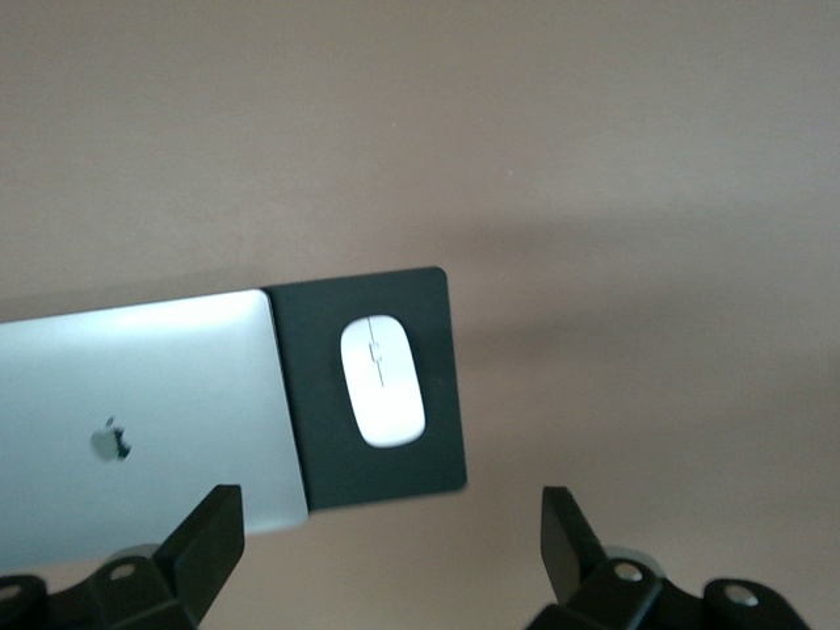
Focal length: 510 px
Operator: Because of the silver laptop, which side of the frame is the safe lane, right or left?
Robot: right
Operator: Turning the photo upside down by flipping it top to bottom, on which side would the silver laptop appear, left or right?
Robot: left
